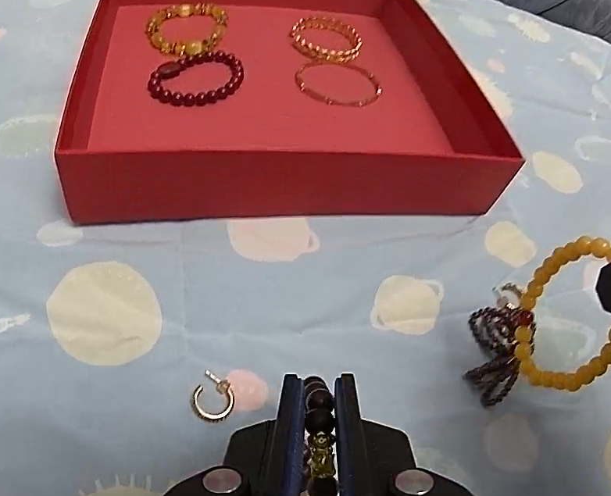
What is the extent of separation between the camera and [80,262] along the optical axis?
210mm

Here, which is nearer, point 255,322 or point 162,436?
point 162,436

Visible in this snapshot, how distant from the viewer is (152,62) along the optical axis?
30.9cm

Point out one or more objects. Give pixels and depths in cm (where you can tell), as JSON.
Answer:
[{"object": "gold hoop earring", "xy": [212, 402]}, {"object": "dark wood bead bracelet", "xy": [319, 459]}, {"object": "red tray", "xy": [287, 182], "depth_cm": 22.6}]

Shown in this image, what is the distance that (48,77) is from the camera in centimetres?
28.1

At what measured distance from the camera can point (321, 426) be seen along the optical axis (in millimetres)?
114

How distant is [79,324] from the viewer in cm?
19.4

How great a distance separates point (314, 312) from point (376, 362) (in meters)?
0.037

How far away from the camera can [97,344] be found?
0.628 ft

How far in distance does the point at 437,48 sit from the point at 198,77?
0.563ft

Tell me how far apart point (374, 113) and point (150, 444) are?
24.9cm

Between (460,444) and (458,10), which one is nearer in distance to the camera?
(460,444)

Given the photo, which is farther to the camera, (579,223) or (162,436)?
(579,223)

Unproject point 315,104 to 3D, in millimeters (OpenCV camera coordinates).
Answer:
(6, -96, 312)

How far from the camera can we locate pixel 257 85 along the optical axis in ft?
1.027

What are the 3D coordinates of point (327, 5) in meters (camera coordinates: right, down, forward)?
(0.019, -0.215, 0.389)

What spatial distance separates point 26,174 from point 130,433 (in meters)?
0.155

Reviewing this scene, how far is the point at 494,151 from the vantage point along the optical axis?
0.268 meters
